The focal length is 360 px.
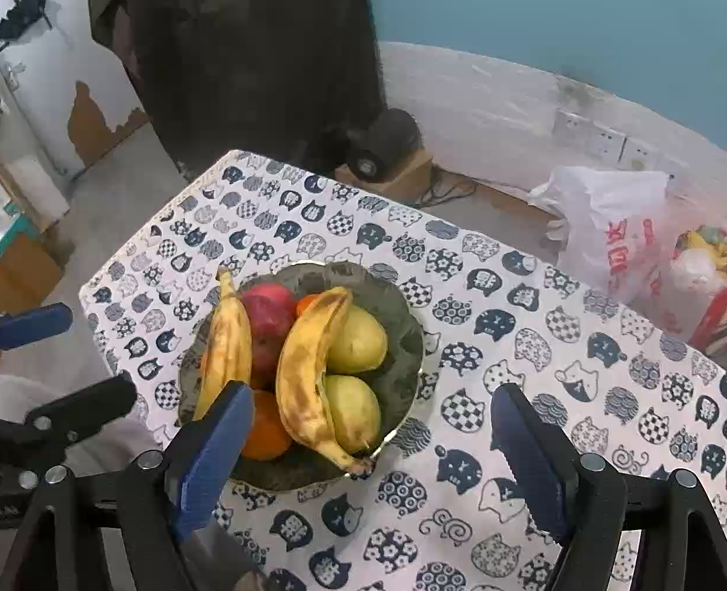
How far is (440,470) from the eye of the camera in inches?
10.56

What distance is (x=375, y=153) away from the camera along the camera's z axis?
2.803ft

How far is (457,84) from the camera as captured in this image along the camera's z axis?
0.774 m

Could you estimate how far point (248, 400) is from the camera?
113 millimetres

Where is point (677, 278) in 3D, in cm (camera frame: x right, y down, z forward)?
(57.7, -3.0, 47.8)

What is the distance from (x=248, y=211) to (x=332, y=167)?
485 millimetres

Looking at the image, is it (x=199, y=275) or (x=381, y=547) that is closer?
(x=381, y=547)

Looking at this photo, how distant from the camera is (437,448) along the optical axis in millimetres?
277

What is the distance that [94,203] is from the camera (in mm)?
1517

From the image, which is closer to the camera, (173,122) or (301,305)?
(301,305)

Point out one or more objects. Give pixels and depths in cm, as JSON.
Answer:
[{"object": "green patterned bowl", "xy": [405, 325], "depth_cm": 33.6}, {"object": "cardboard box", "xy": [400, 176], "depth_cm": 92.6}, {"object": "table", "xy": [592, 383], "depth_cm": 29.3}]

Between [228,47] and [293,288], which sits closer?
[293,288]

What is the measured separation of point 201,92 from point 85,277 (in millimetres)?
1033

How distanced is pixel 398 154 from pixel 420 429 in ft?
2.585

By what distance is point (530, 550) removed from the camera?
225 millimetres

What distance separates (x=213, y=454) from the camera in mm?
84

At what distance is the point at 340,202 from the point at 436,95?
22.89 inches

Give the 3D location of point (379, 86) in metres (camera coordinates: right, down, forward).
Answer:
(0.042, -0.598, 0.912)
